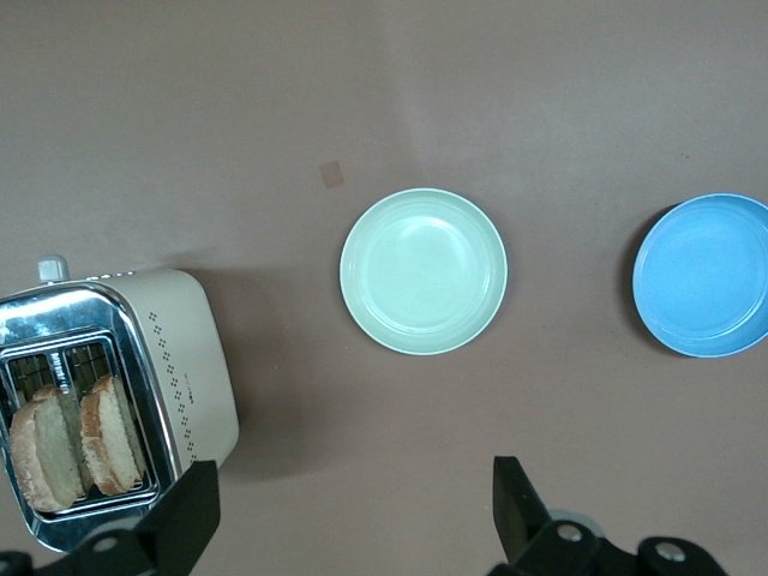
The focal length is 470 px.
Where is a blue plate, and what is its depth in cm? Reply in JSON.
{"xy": [700, 282], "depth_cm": 57.3}
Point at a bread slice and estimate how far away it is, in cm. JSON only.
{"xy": [115, 462], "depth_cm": 38.6}
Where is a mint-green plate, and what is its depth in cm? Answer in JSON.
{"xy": [423, 275], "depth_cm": 57.3}
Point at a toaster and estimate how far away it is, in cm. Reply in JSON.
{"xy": [137, 327], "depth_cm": 41.3}
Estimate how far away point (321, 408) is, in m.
0.60
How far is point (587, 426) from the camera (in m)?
0.60
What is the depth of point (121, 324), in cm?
40.5
